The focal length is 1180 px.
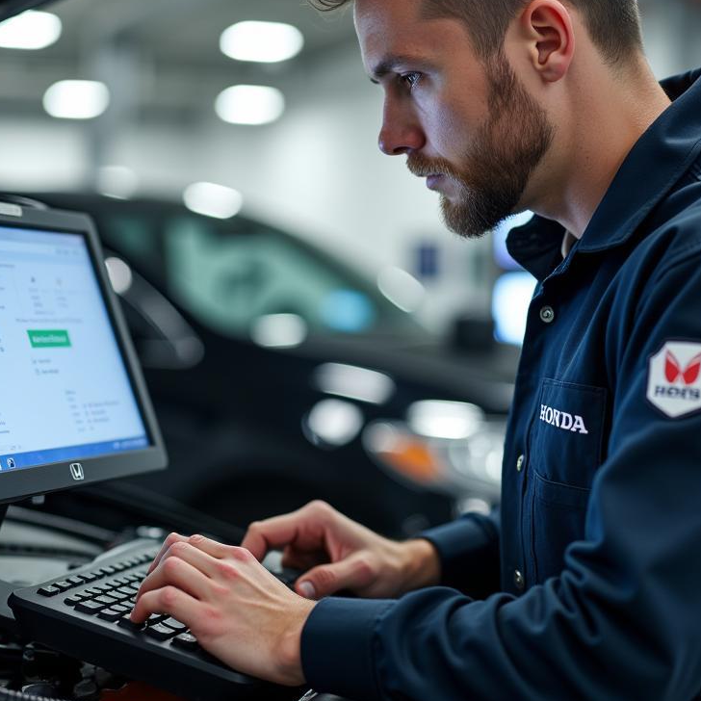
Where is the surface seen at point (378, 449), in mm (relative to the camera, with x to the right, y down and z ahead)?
(81, 280, 3351)

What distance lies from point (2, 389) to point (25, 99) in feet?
51.4

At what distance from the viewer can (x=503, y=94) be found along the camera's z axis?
1.24m

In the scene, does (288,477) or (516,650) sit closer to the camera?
(516,650)

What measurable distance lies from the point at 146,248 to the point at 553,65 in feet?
8.91

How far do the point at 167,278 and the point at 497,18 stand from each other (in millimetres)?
2659

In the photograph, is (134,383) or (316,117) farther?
(316,117)

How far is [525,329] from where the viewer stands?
143 cm

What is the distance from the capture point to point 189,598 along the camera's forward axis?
3.68ft

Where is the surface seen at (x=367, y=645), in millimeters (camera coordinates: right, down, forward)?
(15, 262, 1054)

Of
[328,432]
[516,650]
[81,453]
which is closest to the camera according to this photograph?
[516,650]

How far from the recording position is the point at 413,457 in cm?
329

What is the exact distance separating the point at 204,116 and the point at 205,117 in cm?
3

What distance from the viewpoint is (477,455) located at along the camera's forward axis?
3.17m

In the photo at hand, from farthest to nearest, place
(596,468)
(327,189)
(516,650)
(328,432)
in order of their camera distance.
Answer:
1. (327,189)
2. (328,432)
3. (596,468)
4. (516,650)

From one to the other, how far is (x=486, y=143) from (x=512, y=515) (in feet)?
1.43

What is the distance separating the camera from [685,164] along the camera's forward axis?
119 centimetres

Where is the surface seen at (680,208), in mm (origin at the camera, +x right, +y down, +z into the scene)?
(326, -141, 1158)

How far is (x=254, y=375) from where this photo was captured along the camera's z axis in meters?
3.64

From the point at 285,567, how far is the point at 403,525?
1711mm

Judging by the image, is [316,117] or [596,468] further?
[316,117]

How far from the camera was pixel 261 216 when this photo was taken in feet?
13.9

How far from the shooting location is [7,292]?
4.45ft
